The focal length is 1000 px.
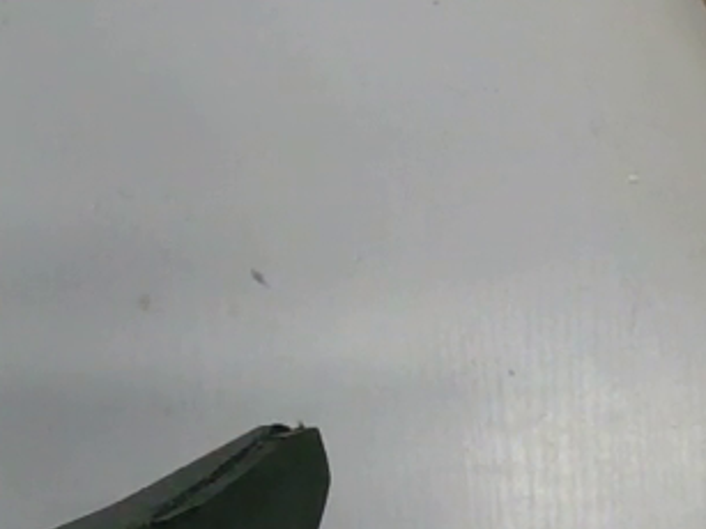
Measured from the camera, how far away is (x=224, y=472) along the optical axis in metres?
0.12

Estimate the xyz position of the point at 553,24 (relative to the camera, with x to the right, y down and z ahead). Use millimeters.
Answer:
(73, -87, 356)

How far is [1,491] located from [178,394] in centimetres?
5.8

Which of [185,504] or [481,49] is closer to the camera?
[185,504]

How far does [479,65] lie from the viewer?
1.157 ft

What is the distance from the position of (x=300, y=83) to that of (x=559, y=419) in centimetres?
14.4

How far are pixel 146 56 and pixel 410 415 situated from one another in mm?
145

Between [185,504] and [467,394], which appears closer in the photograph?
[185,504]

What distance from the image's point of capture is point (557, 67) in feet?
1.16

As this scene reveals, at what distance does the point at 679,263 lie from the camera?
0.34m

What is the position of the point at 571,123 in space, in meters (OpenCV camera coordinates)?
(0.079, -0.051, 0.351)

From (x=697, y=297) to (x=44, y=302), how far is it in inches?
8.54

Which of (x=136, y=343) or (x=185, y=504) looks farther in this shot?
(x=136, y=343)

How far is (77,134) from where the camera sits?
345mm

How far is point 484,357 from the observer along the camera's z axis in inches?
13.34

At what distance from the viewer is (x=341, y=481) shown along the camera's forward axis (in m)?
0.33

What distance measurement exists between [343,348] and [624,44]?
15.0 cm

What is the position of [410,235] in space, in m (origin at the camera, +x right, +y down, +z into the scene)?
(0.021, -0.009, 0.344)

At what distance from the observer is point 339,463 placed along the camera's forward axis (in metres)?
0.33

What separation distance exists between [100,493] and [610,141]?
206 millimetres

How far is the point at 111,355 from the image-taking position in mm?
336
